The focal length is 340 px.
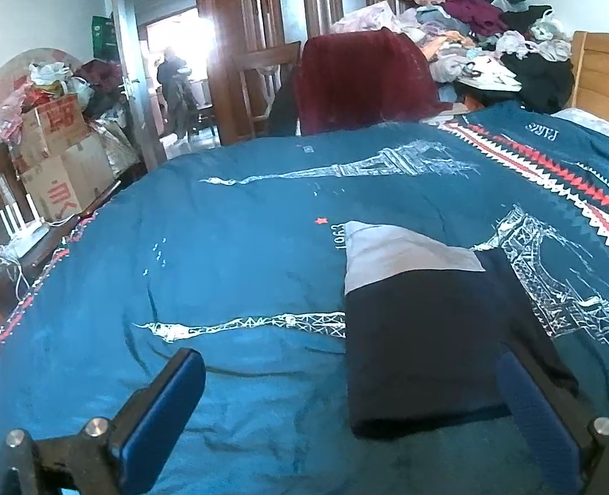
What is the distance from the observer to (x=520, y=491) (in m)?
0.216

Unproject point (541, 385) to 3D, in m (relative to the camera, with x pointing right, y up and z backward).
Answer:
(0.062, -0.036, -0.069)

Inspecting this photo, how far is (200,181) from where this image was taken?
98.4cm

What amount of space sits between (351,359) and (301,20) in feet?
6.557

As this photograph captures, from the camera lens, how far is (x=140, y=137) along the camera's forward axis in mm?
2109

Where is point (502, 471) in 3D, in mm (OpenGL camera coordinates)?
(186, -220, -240)

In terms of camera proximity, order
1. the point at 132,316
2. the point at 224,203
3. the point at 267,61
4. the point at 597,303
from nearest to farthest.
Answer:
1. the point at 597,303
2. the point at 132,316
3. the point at 224,203
4. the point at 267,61

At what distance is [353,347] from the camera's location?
406 mm

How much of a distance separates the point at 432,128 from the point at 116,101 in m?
1.939

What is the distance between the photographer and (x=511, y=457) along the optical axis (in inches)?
9.79

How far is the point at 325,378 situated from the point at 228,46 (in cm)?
200.7

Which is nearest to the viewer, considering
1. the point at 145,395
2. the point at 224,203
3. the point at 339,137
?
the point at 145,395

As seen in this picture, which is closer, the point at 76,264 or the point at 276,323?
the point at 276,323

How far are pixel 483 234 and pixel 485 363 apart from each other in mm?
310

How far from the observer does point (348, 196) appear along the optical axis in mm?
786

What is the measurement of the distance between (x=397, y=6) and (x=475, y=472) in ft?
7.165

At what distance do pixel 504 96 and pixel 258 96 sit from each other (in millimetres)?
1363

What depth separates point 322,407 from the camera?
0.355 m

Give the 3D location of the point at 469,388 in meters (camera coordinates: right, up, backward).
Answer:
(0.170, -0.148, -0.308)

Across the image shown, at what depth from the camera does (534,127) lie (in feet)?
3.167

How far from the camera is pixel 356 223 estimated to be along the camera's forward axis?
612 mm

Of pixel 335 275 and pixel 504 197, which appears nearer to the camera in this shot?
pixel 335 275

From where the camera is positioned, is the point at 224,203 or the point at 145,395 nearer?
the point at 145,395
